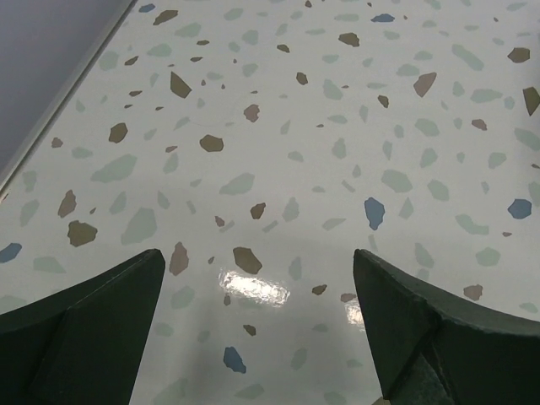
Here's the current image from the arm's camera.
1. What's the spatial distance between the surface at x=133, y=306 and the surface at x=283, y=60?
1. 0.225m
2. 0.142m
1
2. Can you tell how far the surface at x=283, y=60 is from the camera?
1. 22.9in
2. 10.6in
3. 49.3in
2
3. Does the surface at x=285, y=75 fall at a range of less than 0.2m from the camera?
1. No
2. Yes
1
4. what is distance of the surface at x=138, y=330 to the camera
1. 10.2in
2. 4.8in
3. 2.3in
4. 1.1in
2
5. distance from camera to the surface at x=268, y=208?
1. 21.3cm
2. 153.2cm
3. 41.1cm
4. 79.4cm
1
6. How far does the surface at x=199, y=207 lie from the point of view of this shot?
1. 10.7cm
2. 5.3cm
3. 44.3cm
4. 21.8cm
4
